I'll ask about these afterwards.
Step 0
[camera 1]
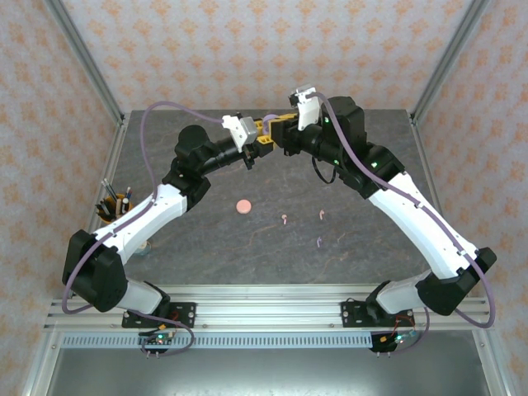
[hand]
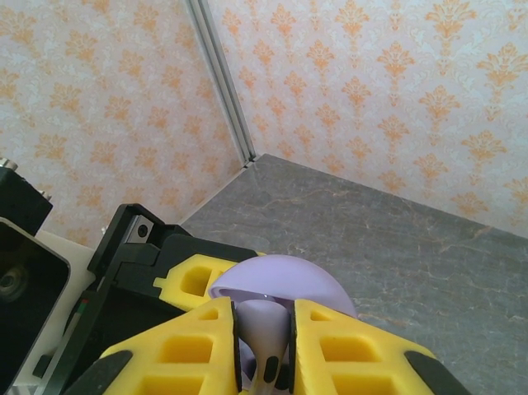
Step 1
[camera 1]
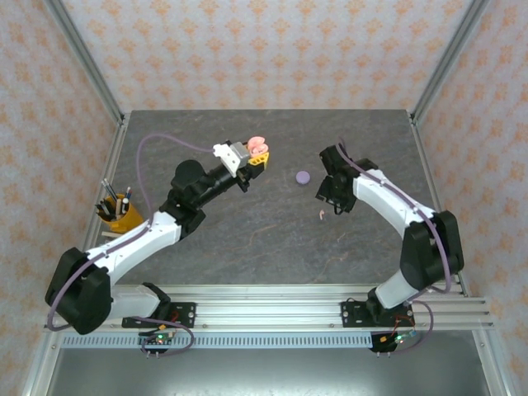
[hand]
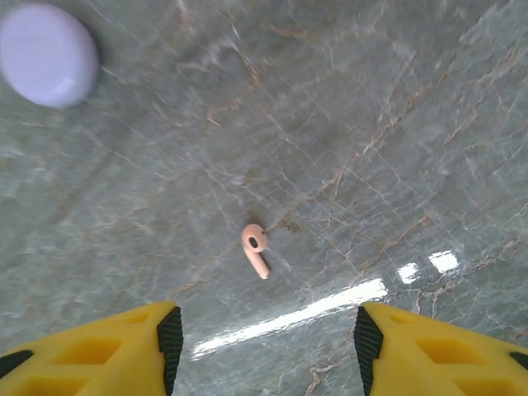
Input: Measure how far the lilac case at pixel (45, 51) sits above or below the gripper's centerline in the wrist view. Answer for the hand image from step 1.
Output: 2.7 in up.
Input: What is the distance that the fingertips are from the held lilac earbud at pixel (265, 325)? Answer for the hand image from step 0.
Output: Approximately 0.2 in.
